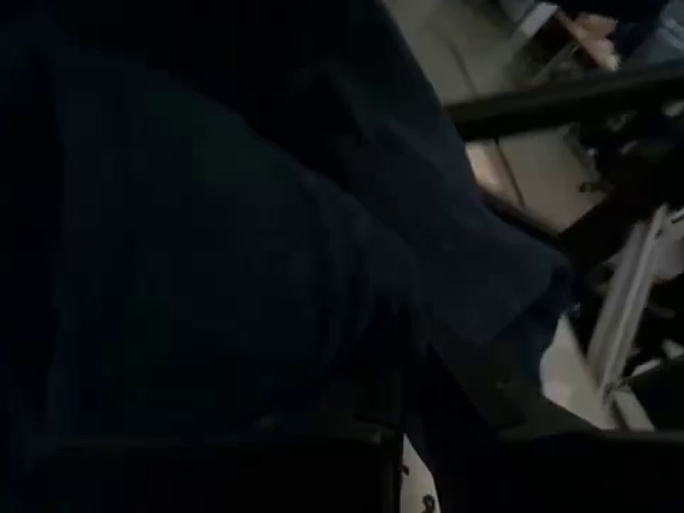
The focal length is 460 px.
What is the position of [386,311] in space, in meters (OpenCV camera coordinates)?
(0.009, 0.011, 0.093)

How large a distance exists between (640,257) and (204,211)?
1.040ft

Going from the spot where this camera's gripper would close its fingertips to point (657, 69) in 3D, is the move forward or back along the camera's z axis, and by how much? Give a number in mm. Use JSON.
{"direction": "forward", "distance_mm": 136}

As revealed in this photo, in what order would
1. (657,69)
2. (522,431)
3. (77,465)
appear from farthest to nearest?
(657,69) > (522,431) > (77,465)

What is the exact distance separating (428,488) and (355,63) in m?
0.181

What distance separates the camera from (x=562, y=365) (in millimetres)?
322

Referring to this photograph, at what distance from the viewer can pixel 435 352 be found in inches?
3.35

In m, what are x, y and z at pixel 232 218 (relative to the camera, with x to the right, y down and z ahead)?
(-0.023, -0.008, 0.101)

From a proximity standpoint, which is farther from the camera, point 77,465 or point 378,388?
point 378,388

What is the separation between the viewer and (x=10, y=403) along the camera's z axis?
0.111 m

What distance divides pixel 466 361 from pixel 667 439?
0.046 metres

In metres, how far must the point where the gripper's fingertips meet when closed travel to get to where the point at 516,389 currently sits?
0.041

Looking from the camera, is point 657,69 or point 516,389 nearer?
point 516,389

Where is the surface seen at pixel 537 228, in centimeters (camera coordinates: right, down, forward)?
(16.9, -2.4, 38.5)

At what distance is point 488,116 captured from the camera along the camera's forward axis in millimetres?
252

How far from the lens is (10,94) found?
11.6 centimetres

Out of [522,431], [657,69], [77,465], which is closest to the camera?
[77,465]

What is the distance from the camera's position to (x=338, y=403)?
0.065 metres

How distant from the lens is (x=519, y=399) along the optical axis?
6.5cm

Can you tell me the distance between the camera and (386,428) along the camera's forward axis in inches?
2.29

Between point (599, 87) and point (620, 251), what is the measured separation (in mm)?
136

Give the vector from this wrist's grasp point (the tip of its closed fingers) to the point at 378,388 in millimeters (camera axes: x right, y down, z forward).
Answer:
(-13, 0, -39)

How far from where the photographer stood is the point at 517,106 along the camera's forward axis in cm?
25.1
